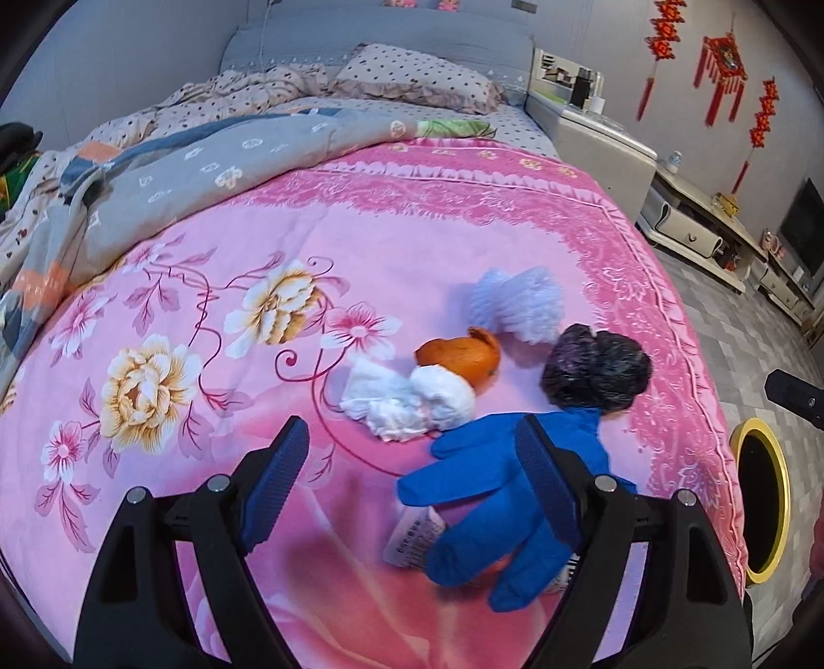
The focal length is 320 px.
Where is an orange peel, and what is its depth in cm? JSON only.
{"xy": [462, 355], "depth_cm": 20.4}
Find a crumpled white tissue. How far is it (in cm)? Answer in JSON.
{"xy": [413, 402], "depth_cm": 18.6}
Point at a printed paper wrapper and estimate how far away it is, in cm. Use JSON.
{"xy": [413, 541], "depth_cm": 14.3}
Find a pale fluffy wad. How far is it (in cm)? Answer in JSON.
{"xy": [519, 302], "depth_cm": 21.9}
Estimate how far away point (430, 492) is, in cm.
15.0
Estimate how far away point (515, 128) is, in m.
0.947
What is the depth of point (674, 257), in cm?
154.8
